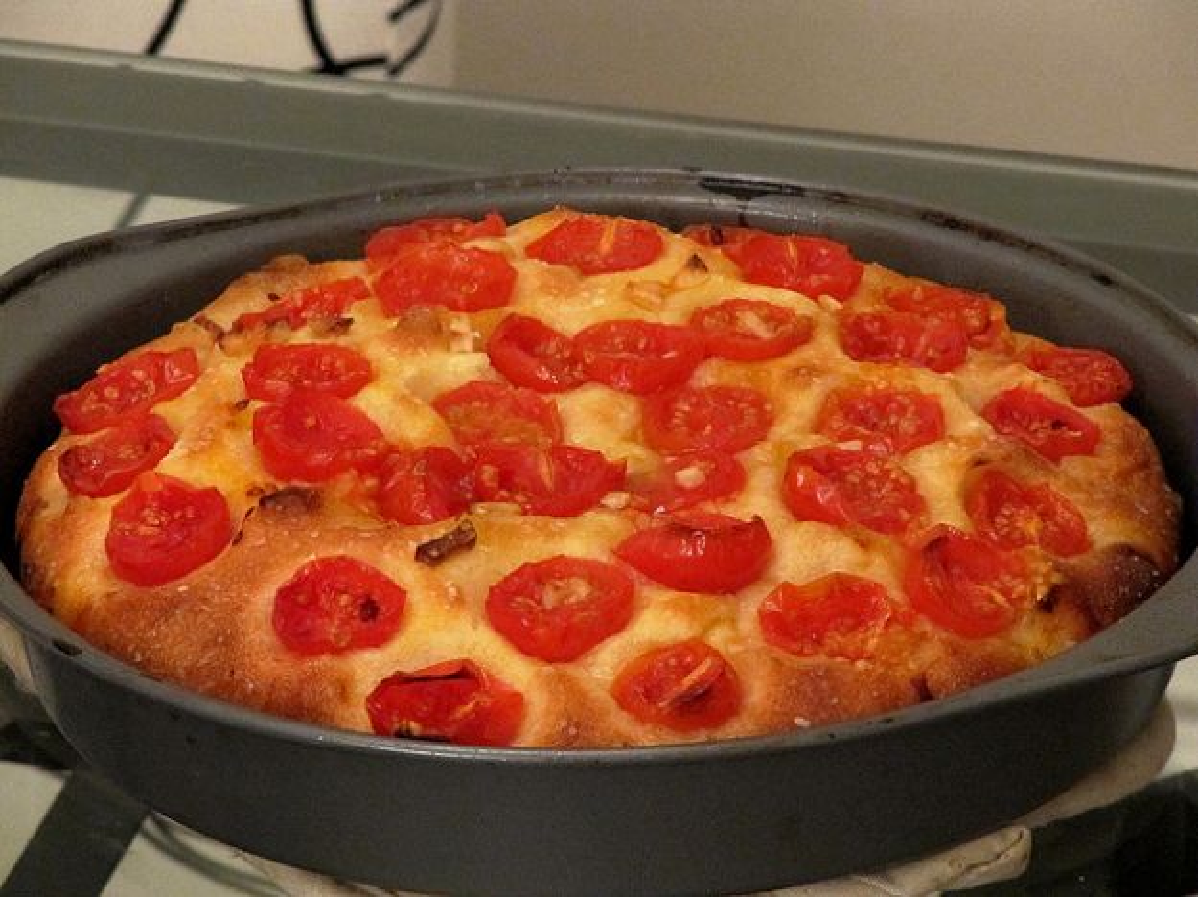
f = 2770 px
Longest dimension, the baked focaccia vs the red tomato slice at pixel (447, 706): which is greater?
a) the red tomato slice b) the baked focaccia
b
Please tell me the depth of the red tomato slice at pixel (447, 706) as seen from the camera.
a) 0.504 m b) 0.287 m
a
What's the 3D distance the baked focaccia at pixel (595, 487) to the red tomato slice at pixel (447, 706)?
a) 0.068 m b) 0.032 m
a
